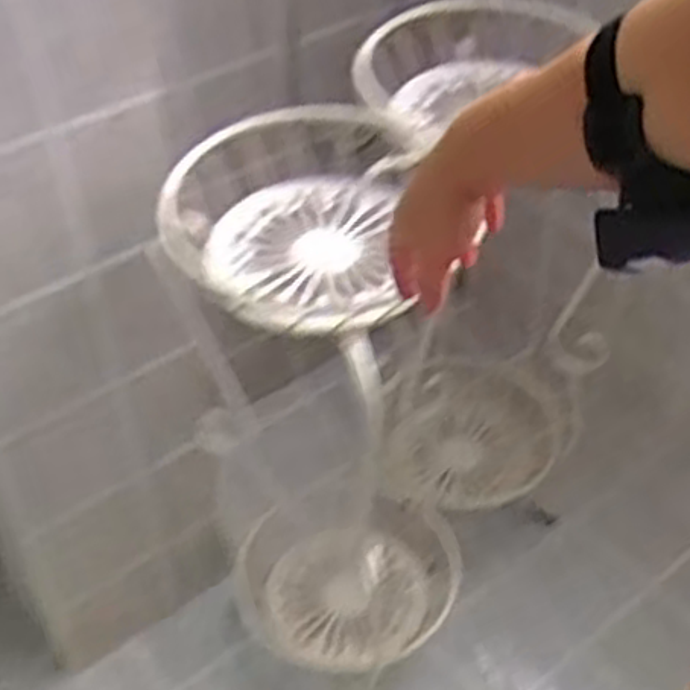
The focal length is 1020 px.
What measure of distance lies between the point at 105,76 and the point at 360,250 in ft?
1.235

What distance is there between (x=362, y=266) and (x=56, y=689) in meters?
0.754

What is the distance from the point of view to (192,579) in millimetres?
1421

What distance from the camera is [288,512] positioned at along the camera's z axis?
4.619 ft

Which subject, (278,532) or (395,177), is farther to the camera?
(278,532)

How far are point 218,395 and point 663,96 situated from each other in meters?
0.867

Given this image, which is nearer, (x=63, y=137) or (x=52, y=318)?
(x=63, y=137)

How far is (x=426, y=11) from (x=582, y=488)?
2.548 feet

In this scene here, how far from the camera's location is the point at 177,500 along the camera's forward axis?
1.319 metres

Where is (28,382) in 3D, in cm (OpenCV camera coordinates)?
(-31.6, 3.9, 105.1)

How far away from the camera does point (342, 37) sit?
1500mm

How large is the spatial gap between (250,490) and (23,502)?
50.9 centimetres

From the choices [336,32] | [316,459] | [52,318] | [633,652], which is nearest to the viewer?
[52,318]

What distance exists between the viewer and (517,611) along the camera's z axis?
4.635 feet

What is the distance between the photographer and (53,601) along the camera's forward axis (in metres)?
1.281

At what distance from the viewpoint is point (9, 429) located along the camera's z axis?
1.084 metres

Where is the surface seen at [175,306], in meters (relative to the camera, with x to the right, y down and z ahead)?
(-0.183, -0.041, 1.139)

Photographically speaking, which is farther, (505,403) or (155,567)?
(505,403)

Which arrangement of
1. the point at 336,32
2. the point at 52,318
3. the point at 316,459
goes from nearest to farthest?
the point at 52,318
the point at 336,32
the point at 316,459

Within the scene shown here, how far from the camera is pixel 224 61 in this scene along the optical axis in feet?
4.418

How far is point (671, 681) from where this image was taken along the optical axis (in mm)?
1307

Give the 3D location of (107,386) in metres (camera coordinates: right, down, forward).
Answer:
(-0.256, 0.046, 1.128)

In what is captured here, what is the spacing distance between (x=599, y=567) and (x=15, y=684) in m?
0.811
